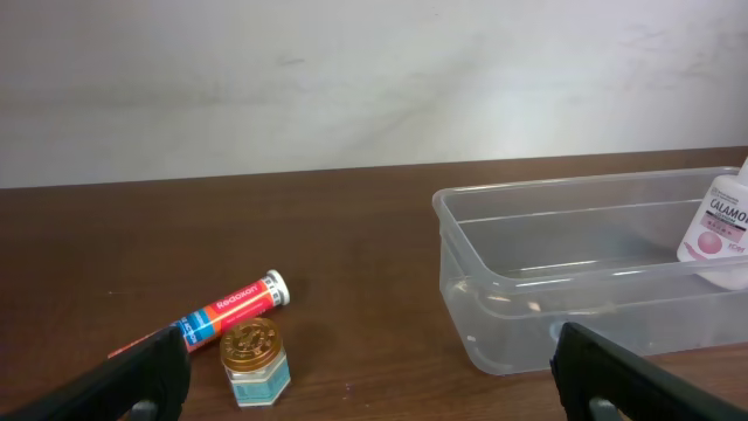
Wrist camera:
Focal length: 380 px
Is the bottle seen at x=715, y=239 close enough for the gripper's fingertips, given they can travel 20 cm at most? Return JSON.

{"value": false}

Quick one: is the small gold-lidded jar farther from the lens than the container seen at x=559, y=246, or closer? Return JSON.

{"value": "closer"}

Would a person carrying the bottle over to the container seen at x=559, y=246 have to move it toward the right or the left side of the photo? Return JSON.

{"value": "left"}

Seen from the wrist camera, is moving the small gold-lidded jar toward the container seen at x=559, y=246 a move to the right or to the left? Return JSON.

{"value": "right"}

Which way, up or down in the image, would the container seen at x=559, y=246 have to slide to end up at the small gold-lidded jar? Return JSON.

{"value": "down"}

